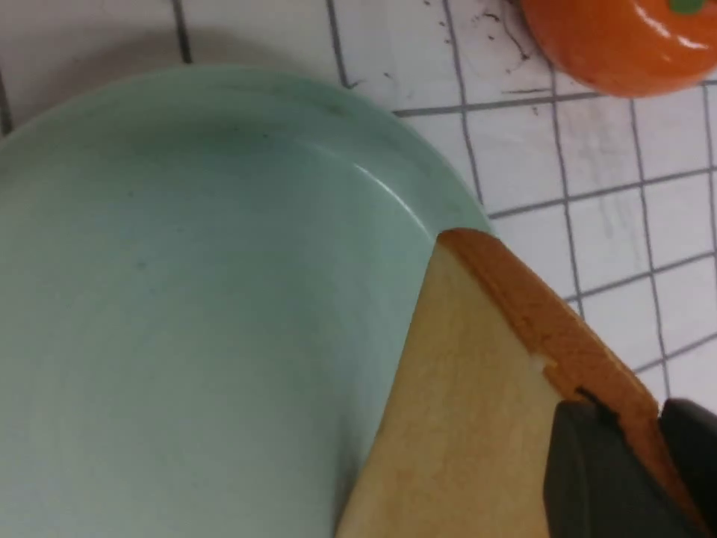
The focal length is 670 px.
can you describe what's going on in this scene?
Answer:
a dark gripper is holding what looks like a slice of bread with a brown crust, over the edge of a pale green plate. the plate sits on a white surface with a dark grid pattern, and there's a shiny orange-red round item with a bit of green at the top right.
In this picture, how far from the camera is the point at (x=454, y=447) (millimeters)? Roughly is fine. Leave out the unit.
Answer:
132
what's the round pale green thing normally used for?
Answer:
serving food
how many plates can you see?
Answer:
just one
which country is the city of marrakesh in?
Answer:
morocco
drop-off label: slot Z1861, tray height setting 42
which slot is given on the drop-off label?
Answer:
the slot on the label is Z1861.
